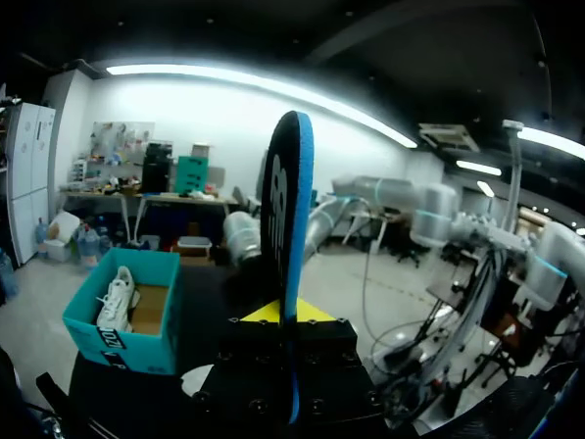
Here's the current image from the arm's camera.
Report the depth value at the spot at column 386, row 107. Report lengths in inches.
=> about 129.5 in
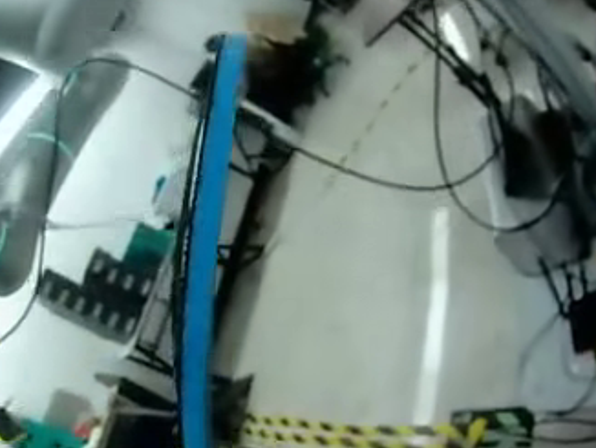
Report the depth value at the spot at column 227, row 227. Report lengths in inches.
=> about 143.5 in
